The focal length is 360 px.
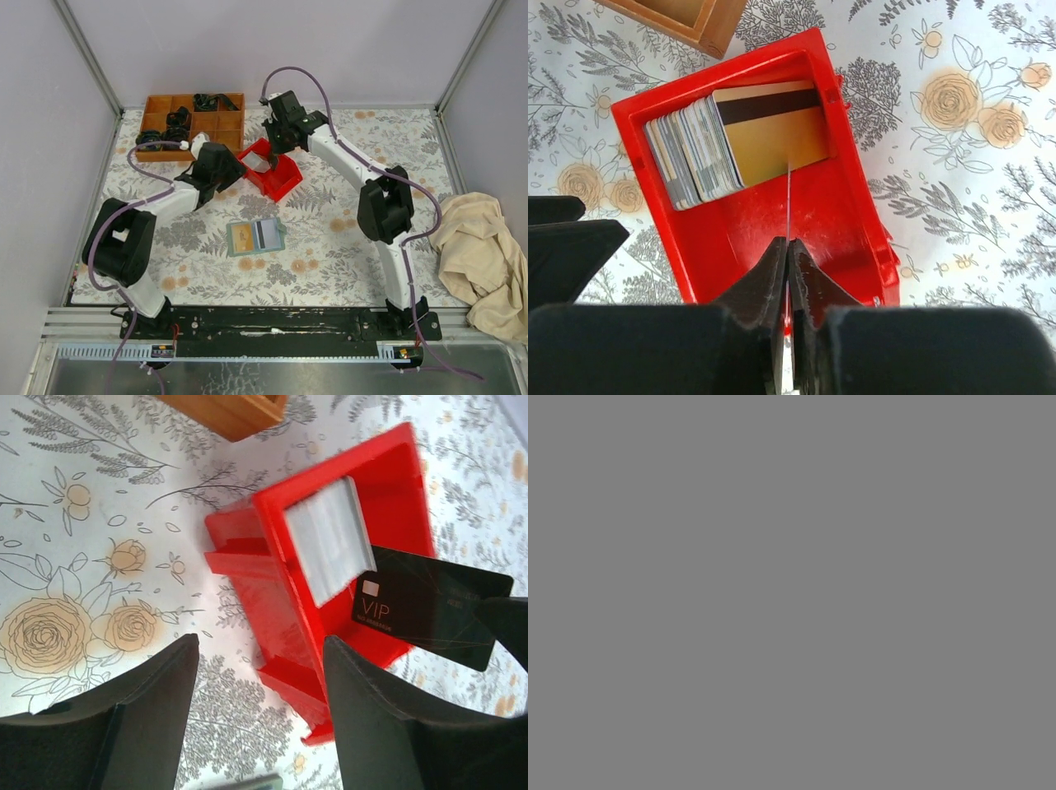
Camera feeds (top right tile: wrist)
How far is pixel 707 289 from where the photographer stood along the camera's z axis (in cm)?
22.0

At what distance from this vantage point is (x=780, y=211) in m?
0.27

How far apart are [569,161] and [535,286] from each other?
0.16 metres

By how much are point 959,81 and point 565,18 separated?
0.29 m

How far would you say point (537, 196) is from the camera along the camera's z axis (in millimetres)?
199

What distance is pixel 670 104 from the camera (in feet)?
0.63

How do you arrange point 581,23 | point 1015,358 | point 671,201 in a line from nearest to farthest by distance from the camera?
1. point 1015,358
2. point 671,201
3. point 581,23

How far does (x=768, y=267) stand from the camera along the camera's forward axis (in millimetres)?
107

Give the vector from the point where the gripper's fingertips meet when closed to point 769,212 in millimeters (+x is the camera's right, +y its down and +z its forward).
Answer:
(-15, -8, 119)

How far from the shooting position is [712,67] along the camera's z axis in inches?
7.30

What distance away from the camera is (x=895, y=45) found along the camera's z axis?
9.71 inches

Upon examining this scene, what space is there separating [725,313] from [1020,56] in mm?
282

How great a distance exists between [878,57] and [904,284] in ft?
0.55

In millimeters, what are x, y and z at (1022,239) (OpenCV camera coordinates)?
(168, 31, 258)

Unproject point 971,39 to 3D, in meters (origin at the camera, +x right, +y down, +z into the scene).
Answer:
(0.121, -0.107, 0.241)

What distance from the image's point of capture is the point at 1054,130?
24.5cm

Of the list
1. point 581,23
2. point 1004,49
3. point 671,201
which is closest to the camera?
point 671,201

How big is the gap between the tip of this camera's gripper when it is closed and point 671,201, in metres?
0.09

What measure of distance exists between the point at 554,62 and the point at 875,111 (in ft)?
0.81

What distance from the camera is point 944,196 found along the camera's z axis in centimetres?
25.9

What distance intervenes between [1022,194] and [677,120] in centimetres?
23.8

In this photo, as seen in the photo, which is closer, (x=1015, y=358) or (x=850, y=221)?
(x=1015, y=358)

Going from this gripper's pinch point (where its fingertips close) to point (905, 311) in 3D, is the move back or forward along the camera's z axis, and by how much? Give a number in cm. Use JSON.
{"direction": "back", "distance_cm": 11.6}

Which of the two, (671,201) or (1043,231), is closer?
(671,201)

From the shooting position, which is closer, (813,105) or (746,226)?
(813,105)

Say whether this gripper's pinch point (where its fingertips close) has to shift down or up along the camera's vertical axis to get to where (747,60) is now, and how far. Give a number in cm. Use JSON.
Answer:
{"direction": "up", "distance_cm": 9.0}

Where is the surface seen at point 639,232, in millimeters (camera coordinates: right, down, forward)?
(-124, 28, 286)
